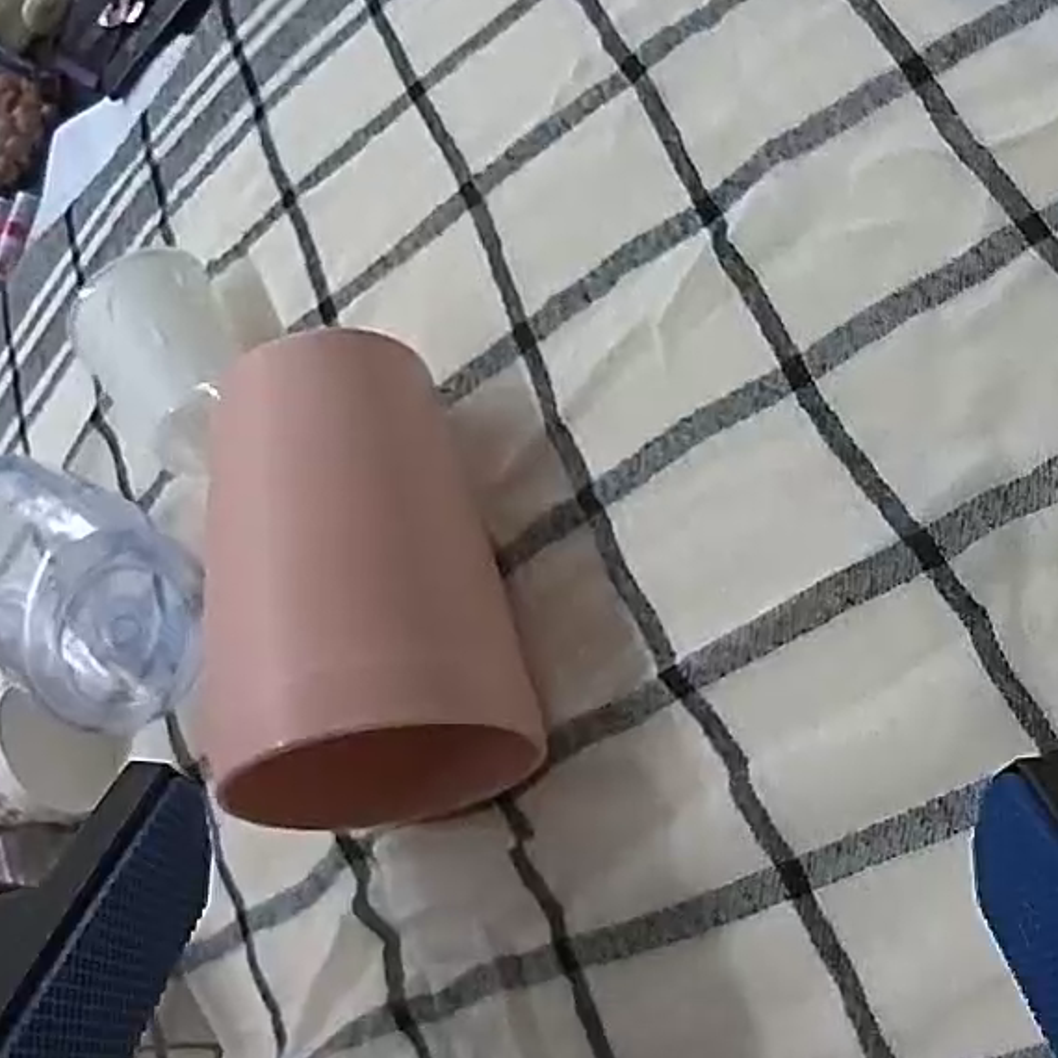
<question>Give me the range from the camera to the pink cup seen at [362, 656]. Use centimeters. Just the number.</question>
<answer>21.8</answer>
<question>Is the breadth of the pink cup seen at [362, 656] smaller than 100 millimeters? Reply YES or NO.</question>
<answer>YES</answer>
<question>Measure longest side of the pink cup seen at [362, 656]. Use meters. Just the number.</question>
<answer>0.119</answer>
